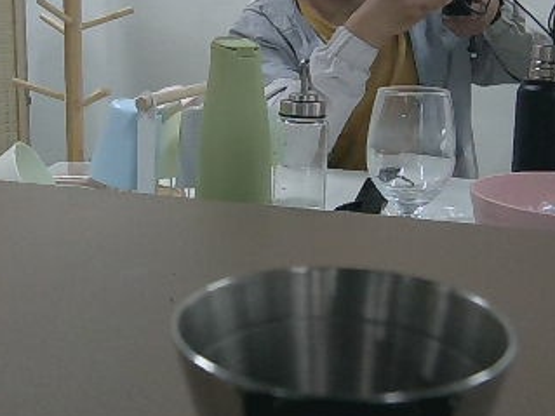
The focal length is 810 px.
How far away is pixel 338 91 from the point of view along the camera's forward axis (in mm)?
1191

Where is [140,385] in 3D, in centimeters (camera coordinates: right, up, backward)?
(-5.9, -7.6, -35.4)

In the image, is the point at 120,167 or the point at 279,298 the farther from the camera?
the point at 120,167

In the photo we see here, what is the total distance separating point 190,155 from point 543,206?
358mm

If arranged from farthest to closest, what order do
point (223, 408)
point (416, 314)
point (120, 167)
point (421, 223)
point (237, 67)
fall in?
1. point (120, 167)
2. point (237, 67)
3. point (421, 223)
4. point (416, 314)
5. point (223, 408)

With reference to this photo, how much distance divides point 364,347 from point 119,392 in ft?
0.77

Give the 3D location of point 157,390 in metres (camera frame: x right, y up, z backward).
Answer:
(-0.051, -0.077, -0.349)

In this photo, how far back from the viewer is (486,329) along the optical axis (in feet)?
0.39

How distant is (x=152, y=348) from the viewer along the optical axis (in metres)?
0.39

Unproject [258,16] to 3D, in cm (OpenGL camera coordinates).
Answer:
(-3.6, 35.8, -149.2)

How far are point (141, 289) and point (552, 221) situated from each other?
1.205 feet

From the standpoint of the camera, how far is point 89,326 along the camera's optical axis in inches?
16.30

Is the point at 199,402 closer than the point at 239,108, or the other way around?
the point at 199,402

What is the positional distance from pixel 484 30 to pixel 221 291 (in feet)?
3.92

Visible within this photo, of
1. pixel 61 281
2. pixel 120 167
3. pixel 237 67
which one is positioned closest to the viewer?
pixel 61 281

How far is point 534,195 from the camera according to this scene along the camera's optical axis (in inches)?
32.77

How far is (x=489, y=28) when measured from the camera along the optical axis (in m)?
1.24

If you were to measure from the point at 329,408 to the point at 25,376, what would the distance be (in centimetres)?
29.3

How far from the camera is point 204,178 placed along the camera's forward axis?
737 mm

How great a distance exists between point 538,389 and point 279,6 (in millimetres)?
1212

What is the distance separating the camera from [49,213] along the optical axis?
24.86 inches

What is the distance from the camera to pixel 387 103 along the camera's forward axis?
0.69m

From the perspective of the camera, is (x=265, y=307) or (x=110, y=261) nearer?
(x=265, y=307)
